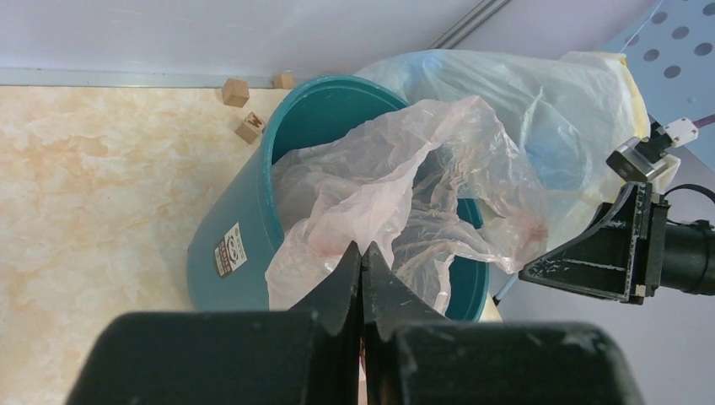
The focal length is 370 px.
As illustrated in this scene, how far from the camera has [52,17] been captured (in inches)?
15.03

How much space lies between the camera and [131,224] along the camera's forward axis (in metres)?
0.417

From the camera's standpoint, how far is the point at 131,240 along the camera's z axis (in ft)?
1.348

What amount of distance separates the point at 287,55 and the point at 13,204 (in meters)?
0.436

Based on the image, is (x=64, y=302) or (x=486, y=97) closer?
(x=64, y=302)

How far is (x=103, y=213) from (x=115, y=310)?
4.27 inches

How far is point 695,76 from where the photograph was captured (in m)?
0.535

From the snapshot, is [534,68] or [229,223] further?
[534,68]

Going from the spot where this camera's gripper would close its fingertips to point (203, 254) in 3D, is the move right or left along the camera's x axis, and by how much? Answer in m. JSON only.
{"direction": "left", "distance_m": 0.150}

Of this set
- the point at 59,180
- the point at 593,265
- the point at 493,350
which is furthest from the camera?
the point at 59,180

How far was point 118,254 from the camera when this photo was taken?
398mm

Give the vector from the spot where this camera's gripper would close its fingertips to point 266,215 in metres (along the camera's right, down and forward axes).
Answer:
(-0.060, -0.011, 0.077)

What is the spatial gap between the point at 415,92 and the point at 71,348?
1.564 feet

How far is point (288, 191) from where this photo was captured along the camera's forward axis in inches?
10.34

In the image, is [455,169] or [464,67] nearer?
[455,169]

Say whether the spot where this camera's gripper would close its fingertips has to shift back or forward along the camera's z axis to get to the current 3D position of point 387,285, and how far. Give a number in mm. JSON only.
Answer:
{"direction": "back", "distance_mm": 53}

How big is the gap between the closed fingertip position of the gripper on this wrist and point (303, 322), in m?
0.116

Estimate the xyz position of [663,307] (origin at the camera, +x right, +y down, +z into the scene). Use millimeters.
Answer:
(571, 199, 685)

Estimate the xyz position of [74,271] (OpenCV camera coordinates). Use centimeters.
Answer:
(-29.5, 7.0, 36.8)

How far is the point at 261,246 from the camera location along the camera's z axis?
24.5cm

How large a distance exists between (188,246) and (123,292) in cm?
8.5

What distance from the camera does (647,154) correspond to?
0.329m

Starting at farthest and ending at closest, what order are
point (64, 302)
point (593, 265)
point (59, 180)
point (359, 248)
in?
point (59, 180) > point (64, 302) > point (593, 265) > point (359, 248)

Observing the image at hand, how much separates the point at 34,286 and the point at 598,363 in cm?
46.2

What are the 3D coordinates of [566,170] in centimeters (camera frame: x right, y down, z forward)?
(25.0, -3.9, 44.6)

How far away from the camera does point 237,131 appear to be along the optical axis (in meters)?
0.554

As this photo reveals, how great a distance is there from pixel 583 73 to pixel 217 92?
1.687 ft
